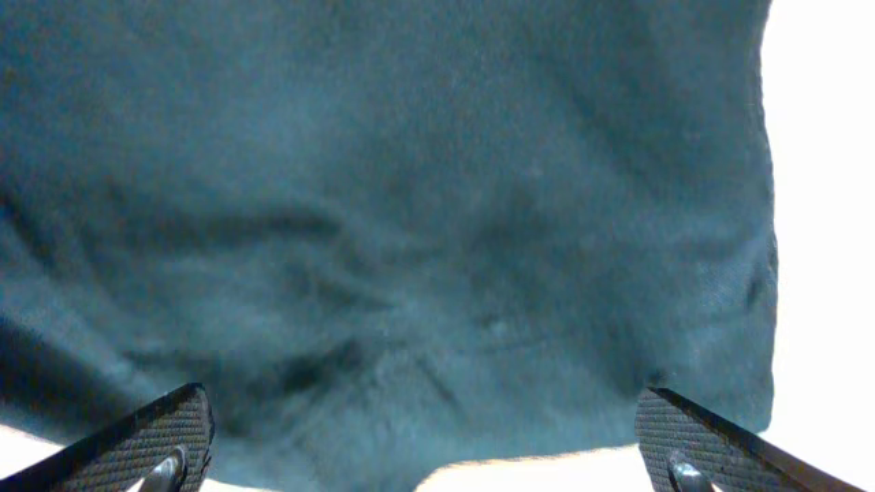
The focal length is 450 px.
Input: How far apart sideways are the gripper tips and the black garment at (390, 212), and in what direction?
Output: Left: 1.0cm
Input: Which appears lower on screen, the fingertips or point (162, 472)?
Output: Point (162, 472)
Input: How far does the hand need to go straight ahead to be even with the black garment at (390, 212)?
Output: 2.3cm
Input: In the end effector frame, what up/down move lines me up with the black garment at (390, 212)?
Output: Up: 3.6cm
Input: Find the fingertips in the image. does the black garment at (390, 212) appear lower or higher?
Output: Higher
